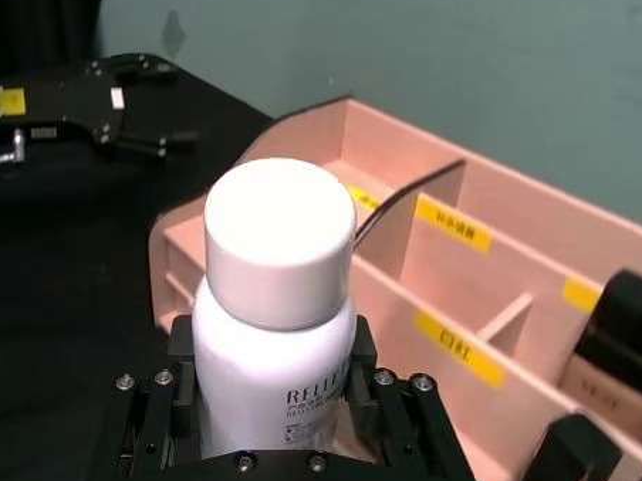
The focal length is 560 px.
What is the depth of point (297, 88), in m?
0.68
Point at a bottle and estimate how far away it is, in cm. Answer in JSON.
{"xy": [273, 308], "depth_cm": 11.8}
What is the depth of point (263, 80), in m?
0.73
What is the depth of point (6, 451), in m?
0.32
